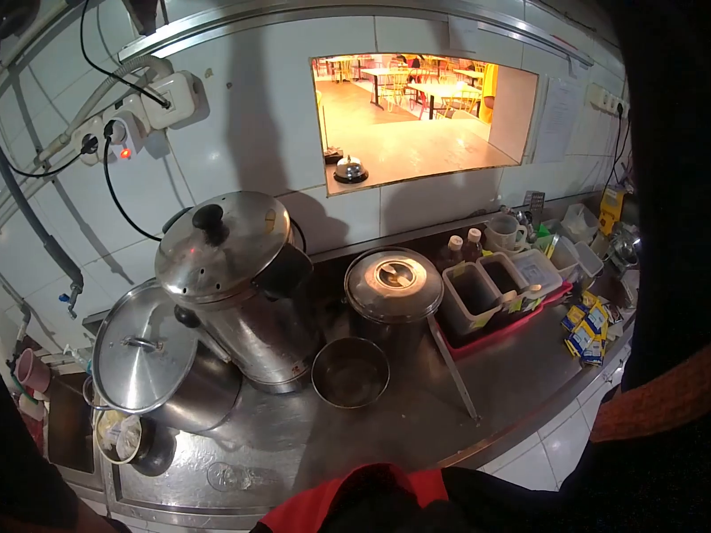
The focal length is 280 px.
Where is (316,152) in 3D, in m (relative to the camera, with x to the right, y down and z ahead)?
(-0.073, -0.221, 0.497)

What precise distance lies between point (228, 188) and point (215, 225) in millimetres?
198

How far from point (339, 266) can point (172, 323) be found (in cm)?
47.1

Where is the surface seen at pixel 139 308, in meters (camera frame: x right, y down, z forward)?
(-0.472, 0.094, 0.461)

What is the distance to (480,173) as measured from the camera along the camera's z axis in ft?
2.195

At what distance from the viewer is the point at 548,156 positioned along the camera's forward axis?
2.242 feet

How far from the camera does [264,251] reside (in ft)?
1.129

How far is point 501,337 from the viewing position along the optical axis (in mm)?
650

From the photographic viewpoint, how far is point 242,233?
456 millimetres

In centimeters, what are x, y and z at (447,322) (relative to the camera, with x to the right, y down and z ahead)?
(23.1, 13.8, 65.0)

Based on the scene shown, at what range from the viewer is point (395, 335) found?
2.008ft

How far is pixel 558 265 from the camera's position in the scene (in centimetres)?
74.8

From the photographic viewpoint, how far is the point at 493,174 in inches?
27.07

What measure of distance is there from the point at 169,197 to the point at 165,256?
163 mm

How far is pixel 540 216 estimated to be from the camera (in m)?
0.776
